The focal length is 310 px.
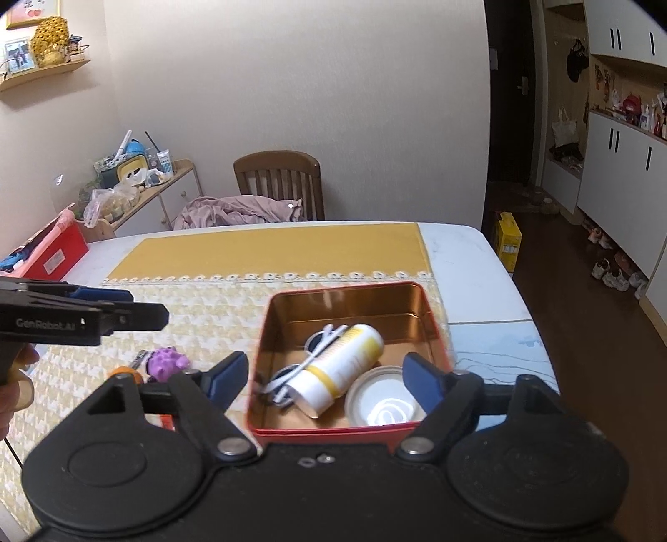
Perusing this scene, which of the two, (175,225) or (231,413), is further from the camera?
(175,225)

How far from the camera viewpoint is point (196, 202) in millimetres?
1146

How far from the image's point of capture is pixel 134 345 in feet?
1.358

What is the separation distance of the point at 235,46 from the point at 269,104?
303 millimetres

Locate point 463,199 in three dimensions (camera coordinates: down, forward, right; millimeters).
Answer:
(-379, 1240, 599)

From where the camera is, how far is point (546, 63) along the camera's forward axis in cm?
166.8

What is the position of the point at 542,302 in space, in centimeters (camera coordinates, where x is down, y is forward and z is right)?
(9.4, 135.2, 113.5)

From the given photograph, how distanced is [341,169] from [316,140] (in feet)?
0.533

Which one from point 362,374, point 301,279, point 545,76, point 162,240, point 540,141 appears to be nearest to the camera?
point 362,374

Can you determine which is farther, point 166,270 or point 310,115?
point 310,115

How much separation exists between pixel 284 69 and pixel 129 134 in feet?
2.449

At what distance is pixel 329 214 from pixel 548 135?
2388mm

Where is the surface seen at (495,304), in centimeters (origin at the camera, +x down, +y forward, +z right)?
(2.8, 40.1, 24.1)

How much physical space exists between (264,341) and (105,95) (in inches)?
58.02

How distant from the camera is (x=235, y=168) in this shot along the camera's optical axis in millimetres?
1230

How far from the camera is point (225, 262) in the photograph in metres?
0.564

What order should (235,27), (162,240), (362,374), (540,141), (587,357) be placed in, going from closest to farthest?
(362,374)
(162,240)
(235,27)
(587,357)
(540,141)

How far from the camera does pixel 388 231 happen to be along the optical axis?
582mm

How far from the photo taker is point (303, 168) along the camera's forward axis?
108.1cm

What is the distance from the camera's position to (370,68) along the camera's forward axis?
956mm

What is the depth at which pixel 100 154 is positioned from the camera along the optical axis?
3.233 ft

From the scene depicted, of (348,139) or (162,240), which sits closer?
(162,240)

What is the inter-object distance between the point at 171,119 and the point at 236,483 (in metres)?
1.496
